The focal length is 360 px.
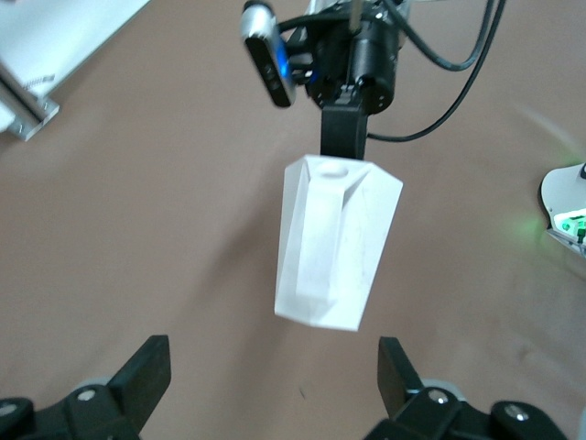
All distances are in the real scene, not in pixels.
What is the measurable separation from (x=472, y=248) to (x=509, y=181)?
19.6 cm

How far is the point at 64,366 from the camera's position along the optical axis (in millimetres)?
543

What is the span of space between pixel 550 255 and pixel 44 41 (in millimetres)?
1106

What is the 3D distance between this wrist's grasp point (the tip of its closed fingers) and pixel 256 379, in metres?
0.47

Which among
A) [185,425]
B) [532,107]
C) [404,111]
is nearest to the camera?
[185,425]

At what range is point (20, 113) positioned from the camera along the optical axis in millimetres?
581

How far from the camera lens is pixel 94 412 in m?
0.10

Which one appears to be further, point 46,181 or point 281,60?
point 46,181

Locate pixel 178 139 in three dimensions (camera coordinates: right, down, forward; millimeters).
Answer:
(-221, -158, 665)

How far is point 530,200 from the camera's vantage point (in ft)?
2.60

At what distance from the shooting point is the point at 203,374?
0.58 meters

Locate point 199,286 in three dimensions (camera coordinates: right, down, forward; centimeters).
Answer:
(-16.6, 10.7, 61.0)

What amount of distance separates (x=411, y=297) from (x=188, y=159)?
1.632 ft

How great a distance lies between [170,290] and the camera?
60.0 cm

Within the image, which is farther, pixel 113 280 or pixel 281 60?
pixel 113 280

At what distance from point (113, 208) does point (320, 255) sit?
511 mm

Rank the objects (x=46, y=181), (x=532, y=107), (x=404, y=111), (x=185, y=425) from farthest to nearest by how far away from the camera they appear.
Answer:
1. (x=532, y=107)
2. (x=404, y=111)
3. (x=46, y=181)
4. (x=185, y=425)

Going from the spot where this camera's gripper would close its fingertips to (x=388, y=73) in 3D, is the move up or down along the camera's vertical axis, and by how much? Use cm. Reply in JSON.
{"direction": "up", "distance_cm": 19.8}

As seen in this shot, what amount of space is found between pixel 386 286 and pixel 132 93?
23.87 inches

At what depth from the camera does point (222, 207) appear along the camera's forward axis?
0.65 metres

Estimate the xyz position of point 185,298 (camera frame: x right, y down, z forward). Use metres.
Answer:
(-0.187, 0.126, 0.601)

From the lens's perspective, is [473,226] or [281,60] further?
[473,226]

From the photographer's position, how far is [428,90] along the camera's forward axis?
2.653 ft

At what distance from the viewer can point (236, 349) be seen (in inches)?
23.51

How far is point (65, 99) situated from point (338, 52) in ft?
1.85

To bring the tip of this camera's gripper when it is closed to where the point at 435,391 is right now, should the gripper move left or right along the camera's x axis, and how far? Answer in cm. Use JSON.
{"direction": "right", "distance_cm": 5.3}

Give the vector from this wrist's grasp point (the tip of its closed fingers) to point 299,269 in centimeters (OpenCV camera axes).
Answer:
(1.3, -3.3, 6.5)
